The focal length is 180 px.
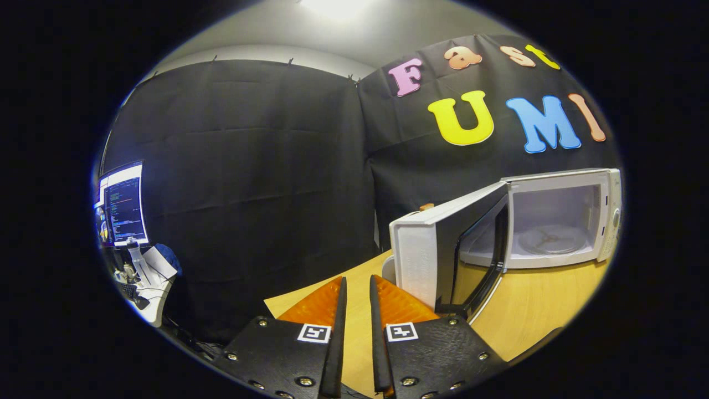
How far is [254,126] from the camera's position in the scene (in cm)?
71.2

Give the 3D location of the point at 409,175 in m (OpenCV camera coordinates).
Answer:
(0.271, -0.198, 0.963)

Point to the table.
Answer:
[532, 310]

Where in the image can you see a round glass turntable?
(551,239)

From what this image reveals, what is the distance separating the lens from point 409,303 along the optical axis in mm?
93

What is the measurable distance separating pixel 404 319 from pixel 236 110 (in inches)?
42.44

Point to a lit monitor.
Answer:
[122,204]

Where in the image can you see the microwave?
[559, 219]

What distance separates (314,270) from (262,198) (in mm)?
504

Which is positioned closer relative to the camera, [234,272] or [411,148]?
[234,272]

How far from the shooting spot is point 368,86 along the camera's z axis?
3.428 ft

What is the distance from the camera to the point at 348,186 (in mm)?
1024

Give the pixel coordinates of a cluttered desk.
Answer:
(145, 288)

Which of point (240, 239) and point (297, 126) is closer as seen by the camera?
point (240, 239)

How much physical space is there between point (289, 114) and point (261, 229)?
70.2 cm

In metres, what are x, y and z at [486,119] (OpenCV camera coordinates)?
(0.577, -0.458, 0.585)

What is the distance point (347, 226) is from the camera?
101.4cm

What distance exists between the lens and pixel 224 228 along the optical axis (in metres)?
0.647

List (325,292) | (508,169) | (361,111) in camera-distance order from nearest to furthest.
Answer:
1. (325,292)
2. (508,169)
3. (361,111)

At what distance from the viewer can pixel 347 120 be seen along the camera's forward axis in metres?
1.027

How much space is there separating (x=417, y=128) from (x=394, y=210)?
22.06 inches

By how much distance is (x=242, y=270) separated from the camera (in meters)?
0.680
